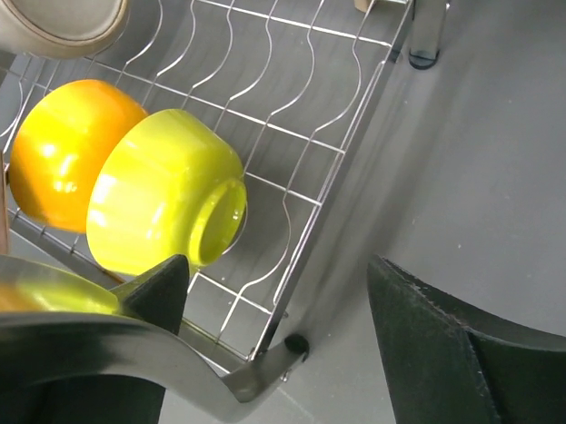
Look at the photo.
From this vantage point, how far off is the point at (212, 171)?

It's roughly 20.1 centimeters from the lens.

From this vantage point, how far off is the point at (4, 124)?

It's roughly 41.9 centimeters from the lens.

From this vantage point, how far off is the point at (233, 138)?

It's roughly 32.8 centimeters from the lens.

From this vantage point, how far off is the point at (312, 170)?

It's roughly 30.2 centimeters from the lens.

